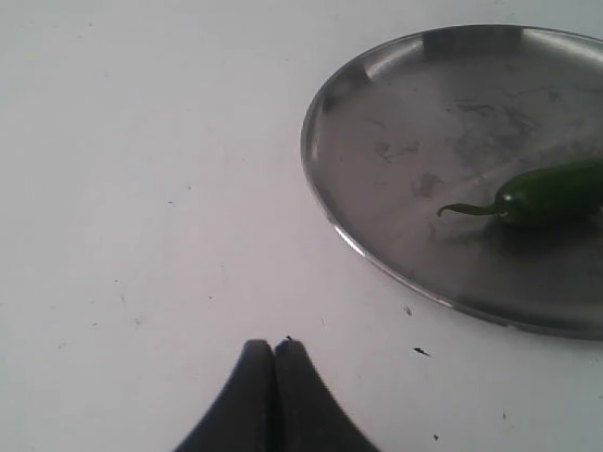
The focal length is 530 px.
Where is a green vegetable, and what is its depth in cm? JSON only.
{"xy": [566, 192], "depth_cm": 26.7}
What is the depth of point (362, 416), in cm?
21.5
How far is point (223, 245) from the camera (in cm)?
28.5
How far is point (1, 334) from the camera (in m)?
0.254
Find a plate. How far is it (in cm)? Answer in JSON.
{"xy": [443, 113], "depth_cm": 34.8}
